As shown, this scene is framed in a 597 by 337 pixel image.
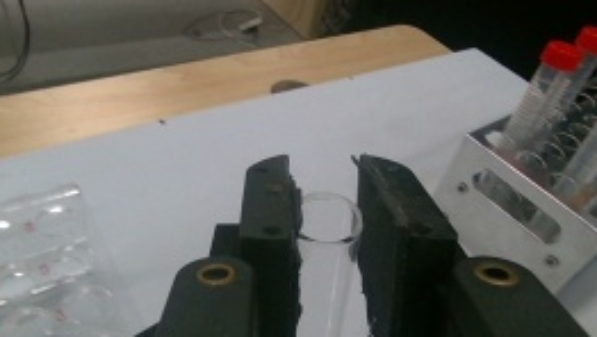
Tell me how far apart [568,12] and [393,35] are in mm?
631

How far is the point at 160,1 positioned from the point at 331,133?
185.9 centimetres

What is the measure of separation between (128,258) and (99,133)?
5.79 inches

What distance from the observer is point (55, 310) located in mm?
186

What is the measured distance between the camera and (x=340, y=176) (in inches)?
15.17

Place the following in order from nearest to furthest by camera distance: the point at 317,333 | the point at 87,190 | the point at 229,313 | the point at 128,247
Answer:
the point at 229,313 → the point at 317,333 → the point at 128,247 → the point at 87,190

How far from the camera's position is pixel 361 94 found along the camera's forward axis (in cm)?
47.8

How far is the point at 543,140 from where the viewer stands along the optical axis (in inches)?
13.41

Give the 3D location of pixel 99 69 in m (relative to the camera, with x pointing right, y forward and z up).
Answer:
(-0.654, 1.601, 0.324)

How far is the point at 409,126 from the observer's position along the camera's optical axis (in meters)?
0.46

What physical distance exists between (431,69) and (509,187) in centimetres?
25.0

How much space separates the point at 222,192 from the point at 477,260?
0.928 ft

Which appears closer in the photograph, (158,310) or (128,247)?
(158,310)

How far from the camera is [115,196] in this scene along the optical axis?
0.32 metres

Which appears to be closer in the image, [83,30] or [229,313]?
[229,313]

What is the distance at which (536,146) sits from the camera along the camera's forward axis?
1.091 feet

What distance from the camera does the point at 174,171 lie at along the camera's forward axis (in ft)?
1.16

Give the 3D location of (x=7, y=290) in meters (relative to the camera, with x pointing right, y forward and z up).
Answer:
(-0.116, 0.188, -0.048)

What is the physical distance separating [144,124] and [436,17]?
1136 mm

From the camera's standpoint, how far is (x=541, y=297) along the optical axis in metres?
0.07

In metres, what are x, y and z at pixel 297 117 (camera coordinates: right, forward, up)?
(-0.002, 0.431, 0.044)

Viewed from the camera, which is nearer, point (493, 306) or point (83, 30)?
point (493, 306)

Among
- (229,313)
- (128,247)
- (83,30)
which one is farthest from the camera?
(83,30)
